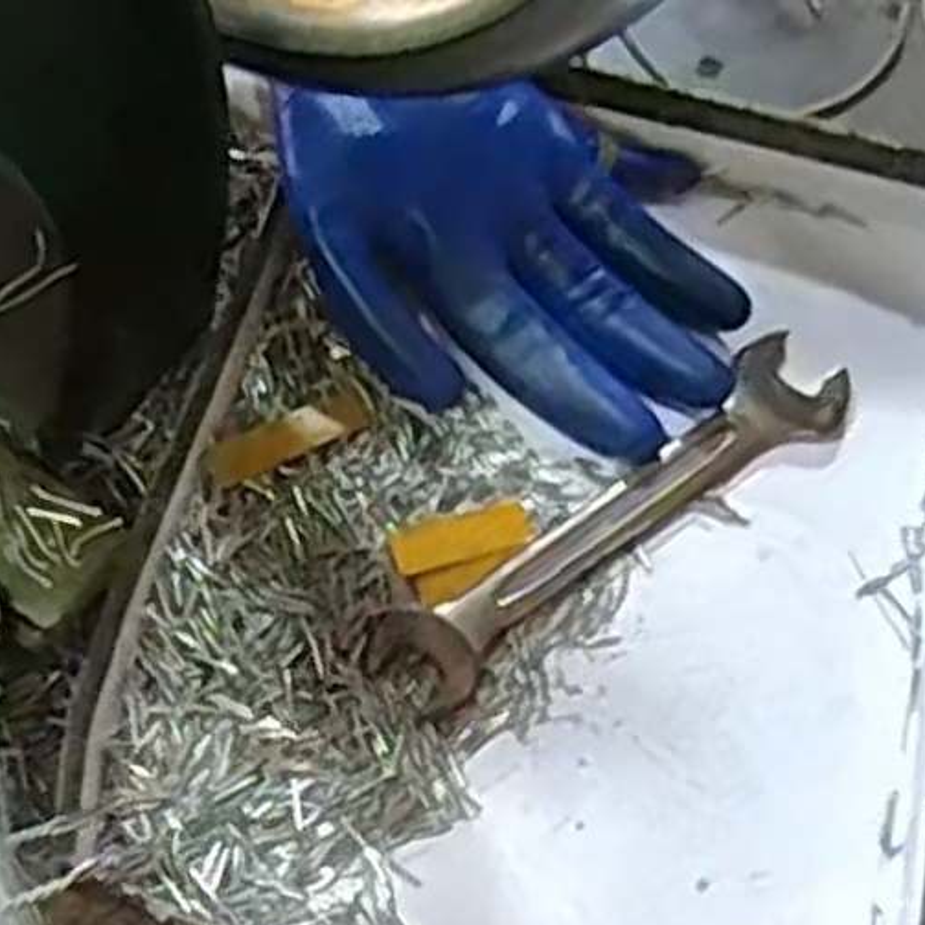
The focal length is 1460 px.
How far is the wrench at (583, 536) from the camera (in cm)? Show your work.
Opposite edges: (428, 662), (842, 368)
Actual span parallel to the image plane ≈ 15.6 cm
Apparent span = √((842 - 428)² + (662 - 368)²) = 508 px
Distance = focal length × actual span / apparent span = 1460 × 15.6 / 508 = 44.8 cm
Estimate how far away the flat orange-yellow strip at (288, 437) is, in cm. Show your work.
Opposite edges: (207, 471), (367, 402)
Actual span parallel to the image plane ≈ 5.4 cm
Apparent span = √((367 - 207)² + (471 - 402)²) = 174 px
Distance = focal length × actual span / apparent span = 1460 × 5.4 / 174 = 45.3 cm
